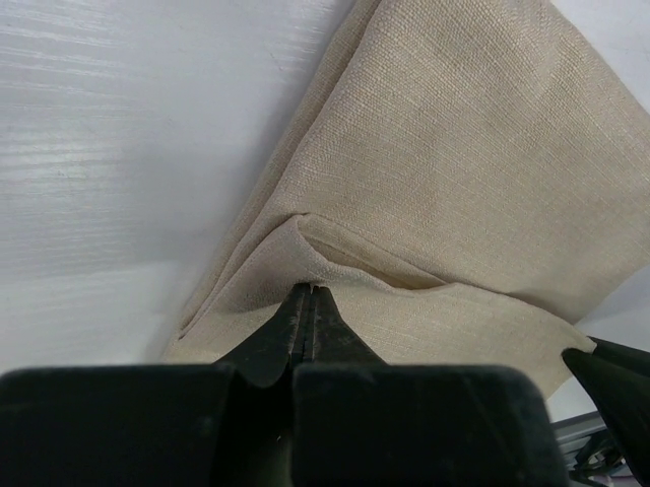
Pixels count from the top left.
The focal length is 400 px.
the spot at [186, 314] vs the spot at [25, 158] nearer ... the spot at [25, 158]
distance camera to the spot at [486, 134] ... 157 mm
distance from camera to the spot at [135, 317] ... 162 mm
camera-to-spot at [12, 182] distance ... 121 mm
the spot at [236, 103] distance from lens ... 128 mm
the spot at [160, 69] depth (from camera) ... 116 mm
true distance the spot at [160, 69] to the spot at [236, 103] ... 24 mm
